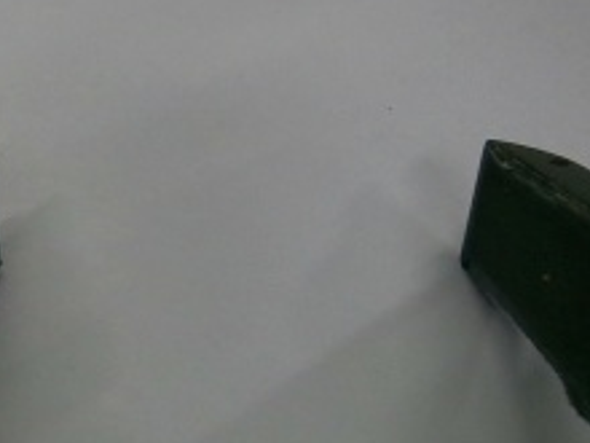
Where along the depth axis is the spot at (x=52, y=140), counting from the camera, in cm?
The camera is 11.1 cm from the spot at (x=52, y=140).
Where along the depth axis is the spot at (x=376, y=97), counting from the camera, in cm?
The camera is 13.1 cm from the spot at (x=376, y=97).
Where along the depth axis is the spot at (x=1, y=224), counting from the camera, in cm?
The camera is 10.0 cm from the spot at (x=1, y=224).
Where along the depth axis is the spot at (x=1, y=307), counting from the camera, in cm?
The camera is 9.3 cm from the spot at (x=1, y=307).
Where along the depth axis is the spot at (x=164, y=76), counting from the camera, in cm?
The camera is 12.4 cm from the spot at (x=164, y=76).
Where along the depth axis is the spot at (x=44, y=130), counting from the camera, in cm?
The camera is 11.2 cm from the spot at (x=44, y=130).
